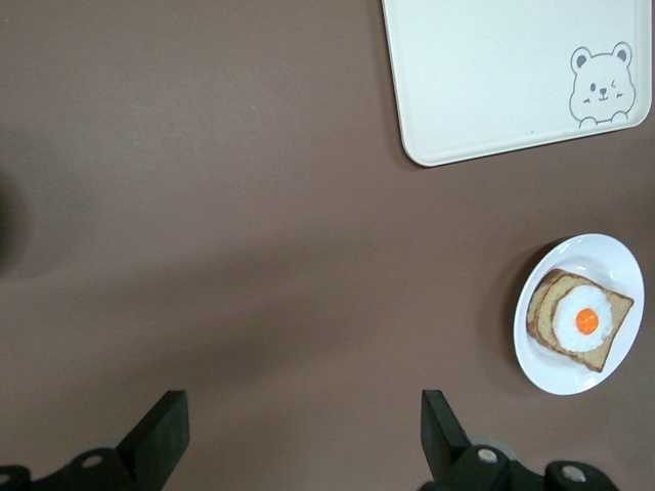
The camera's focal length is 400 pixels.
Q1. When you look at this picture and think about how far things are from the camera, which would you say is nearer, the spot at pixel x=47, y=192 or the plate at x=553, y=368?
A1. spot at pixel x=47, y=192

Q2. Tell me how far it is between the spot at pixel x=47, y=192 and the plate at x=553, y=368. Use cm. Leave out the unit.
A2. 62.9

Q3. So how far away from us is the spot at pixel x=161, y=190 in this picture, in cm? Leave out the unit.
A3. 37.9

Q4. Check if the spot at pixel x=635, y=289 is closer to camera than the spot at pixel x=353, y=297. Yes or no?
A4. No

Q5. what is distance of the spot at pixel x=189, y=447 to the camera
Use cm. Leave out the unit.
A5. 42.3

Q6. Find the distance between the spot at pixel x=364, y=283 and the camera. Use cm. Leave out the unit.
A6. 45.8

